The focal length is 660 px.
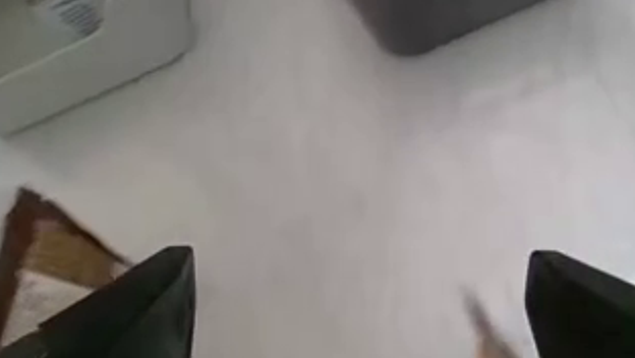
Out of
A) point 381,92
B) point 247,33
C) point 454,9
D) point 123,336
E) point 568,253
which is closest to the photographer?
point 123,336

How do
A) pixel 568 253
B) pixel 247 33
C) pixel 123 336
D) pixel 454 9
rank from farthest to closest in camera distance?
pixel 247 33 → pixel 454 9 → pixel 568 253 → pixel 123 336

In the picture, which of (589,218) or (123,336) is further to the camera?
(589,218)

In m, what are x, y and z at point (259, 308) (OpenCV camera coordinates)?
(-0.032, 0.070, 0.360)

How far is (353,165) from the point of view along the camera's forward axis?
0.373 meters

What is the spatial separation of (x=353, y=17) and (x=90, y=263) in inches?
8.52

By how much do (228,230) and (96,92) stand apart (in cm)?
15.6

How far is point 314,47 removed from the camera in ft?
1.358

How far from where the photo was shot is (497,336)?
0.310 metres

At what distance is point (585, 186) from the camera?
32.3 cm

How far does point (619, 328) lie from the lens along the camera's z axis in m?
0.081

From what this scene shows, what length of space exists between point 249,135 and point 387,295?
135 mm

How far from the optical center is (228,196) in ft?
1.297

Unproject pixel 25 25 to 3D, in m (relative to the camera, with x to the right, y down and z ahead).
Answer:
(-0.235, -0.123, 0.519)

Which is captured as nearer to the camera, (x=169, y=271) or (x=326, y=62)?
(x=169, y=271)

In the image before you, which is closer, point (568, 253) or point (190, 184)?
point (568, 253)

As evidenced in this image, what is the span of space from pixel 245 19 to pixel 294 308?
0.203 m

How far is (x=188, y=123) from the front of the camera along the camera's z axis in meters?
0.428

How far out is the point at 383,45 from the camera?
37.8cm

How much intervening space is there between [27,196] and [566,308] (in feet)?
0.829

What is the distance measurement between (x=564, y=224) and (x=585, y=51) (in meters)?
0.097

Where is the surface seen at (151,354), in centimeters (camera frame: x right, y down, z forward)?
(-2.1, 2.2, 8.2)

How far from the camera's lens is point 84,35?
0.430 metres
